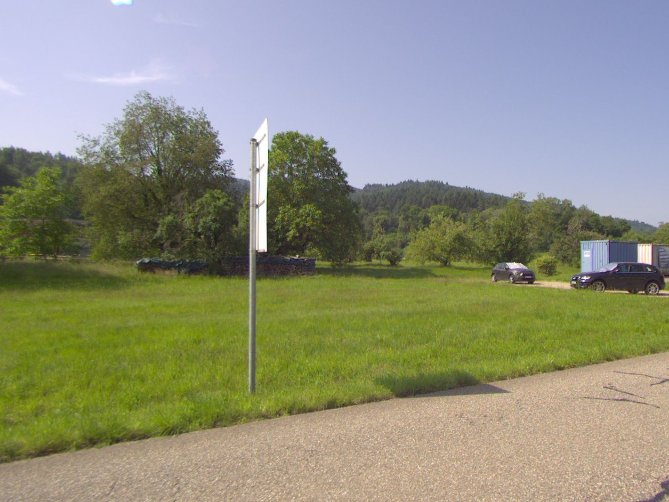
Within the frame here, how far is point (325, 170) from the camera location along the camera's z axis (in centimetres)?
4227

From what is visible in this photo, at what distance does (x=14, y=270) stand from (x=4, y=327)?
22158mm

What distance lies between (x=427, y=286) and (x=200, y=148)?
25137mm

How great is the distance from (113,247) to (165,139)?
9472 mm

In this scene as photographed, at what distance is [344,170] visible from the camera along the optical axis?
4595cm

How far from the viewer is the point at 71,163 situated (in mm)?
42542

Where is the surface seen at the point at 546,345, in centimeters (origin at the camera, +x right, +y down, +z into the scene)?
(457, 197, 962)

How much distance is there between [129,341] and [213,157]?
137 ft

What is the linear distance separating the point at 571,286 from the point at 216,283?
18.8m

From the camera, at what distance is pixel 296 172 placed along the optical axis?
4028 centimetres

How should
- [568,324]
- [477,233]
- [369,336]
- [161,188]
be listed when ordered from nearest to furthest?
[369,336] → [568,324] → [161,188] → [477,233]

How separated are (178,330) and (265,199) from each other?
3421 cm

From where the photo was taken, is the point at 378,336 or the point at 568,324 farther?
the point at 568,324

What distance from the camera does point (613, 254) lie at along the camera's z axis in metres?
34.9

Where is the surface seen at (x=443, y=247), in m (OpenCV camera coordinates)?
(11.32, -0.32, 47.23)

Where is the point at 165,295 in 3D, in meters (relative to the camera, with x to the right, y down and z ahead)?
(-6.88, 1.75, 19.80)

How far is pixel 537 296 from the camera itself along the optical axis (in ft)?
57.2

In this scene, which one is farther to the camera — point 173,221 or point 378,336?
point 173,221

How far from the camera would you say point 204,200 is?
1394 inches

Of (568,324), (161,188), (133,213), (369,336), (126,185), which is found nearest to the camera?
(369,336)

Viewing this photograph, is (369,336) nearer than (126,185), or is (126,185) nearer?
(369,336)

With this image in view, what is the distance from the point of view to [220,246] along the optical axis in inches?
1417

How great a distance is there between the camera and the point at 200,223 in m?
34.3
